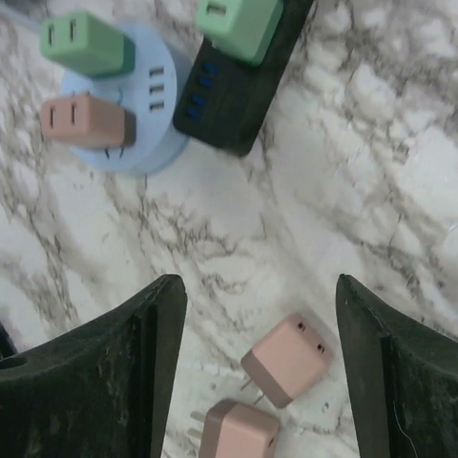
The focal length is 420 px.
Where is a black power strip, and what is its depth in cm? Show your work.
Pixel: (230, 88)
Edge pixels: (200, 47), (279, 80)
Apparent size = √((279 − 200)² + (80 − 47)²) = 86 px
Physical size ≈ 5.6 cm
Depth = focal length × physical size ÷ apparent size = 420 × 5.6 ÷ 86 = 27.3 cm
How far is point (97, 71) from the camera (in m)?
0.284
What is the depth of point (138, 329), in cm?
9.9
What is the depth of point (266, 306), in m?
0.288
